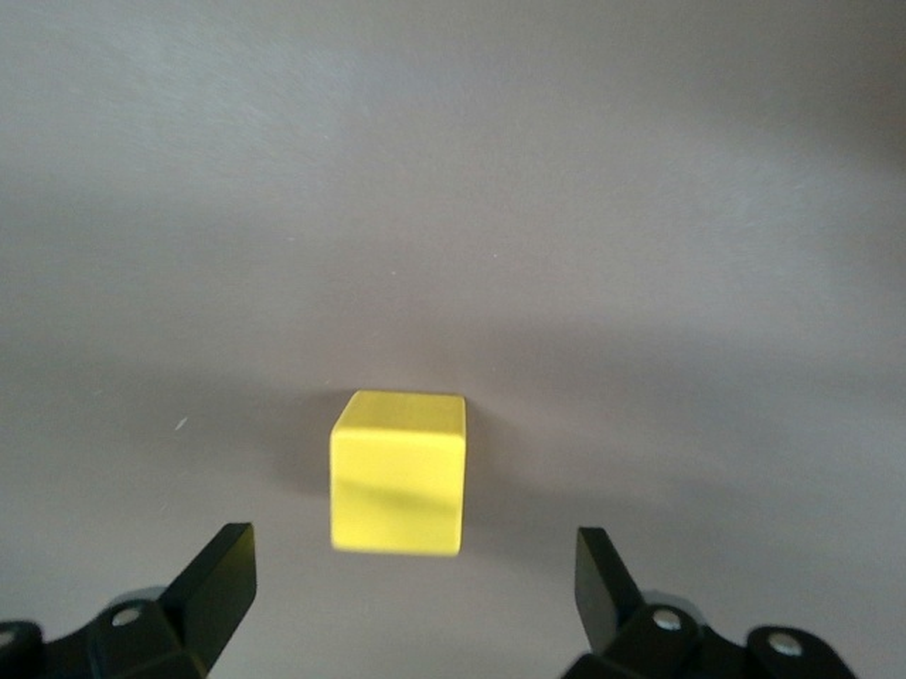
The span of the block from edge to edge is 5 cm.
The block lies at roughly 20 cm from the camera.
